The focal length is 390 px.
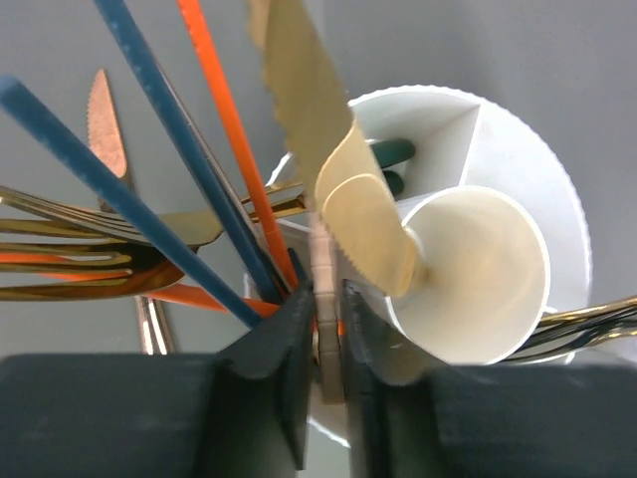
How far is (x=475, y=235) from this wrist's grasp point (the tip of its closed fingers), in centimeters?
6.4

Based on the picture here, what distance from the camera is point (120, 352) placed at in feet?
0.706

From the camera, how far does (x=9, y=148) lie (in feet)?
0.674

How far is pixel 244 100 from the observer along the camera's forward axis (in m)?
0.231

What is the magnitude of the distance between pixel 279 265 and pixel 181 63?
0.161 meters

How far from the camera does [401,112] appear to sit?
0.164m

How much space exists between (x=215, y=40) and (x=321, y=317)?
188 millimetres

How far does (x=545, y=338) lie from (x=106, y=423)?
7.03 inches

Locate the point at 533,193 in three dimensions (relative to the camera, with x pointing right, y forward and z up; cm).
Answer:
(9.7, 17.8, 2.1)

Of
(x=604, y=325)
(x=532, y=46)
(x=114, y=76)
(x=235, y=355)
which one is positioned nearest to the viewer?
(x=235, y=355)

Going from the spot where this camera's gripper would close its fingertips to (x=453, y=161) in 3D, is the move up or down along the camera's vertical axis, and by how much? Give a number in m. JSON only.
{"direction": "up", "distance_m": 0.053}

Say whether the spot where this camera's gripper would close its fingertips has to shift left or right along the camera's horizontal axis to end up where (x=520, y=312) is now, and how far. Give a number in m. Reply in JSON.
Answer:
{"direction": "right", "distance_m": 0.070}

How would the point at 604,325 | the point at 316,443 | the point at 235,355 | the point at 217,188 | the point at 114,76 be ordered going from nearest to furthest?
the point at 235,355, the point at 217,188, the point at 604,325, the point at 114,76, the point at 316,443

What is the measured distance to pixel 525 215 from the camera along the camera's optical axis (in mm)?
134

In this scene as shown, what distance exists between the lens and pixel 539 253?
13.7 centimetres

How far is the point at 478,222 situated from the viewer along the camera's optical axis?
0.491ft

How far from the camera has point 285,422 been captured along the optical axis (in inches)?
2.43

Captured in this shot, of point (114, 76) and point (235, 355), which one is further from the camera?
point (114, 76)

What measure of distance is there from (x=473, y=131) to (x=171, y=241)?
131 millimetres

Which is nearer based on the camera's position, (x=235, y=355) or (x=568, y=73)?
(x=235, y=355)

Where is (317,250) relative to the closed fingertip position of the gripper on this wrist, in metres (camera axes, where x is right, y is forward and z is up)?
(-0.003, -0.024, 0.016)

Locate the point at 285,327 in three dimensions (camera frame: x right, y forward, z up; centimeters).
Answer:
(-1.0, 9.9, -2.2)

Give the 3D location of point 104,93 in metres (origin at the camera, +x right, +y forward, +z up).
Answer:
(-0.122, 0.215, 0.082)

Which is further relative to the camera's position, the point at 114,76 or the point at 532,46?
the point at 532,46

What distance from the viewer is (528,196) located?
180mm

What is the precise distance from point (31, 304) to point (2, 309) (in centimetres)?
1.4

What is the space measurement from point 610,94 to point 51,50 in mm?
370
